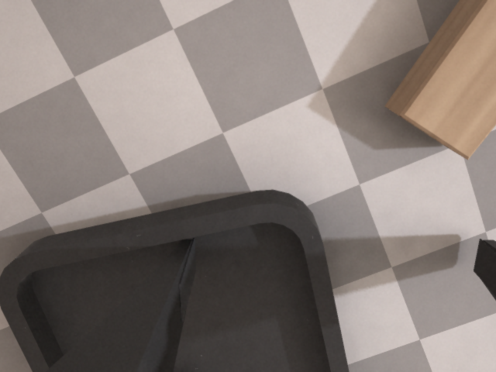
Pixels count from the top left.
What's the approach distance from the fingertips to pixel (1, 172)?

0.6 cm.

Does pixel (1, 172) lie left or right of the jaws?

Left.

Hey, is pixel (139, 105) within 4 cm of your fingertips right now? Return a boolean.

False

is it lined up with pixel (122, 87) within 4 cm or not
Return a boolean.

False

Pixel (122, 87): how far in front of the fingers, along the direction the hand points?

0.6 cm.

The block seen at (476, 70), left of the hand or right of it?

Right.

